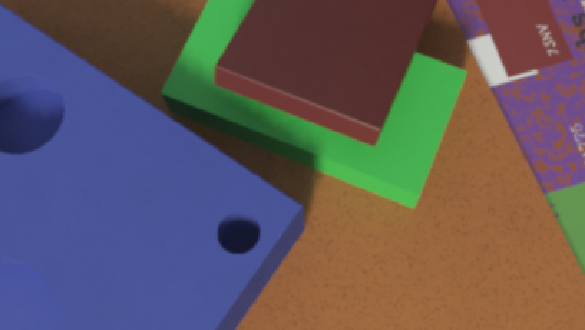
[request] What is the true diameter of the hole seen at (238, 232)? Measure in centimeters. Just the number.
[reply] 1.6
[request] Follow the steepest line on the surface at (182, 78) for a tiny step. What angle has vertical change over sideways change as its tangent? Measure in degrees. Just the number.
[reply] 0
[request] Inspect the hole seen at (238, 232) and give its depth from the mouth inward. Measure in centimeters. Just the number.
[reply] 2.8
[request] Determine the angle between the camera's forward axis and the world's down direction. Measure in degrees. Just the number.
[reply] 17
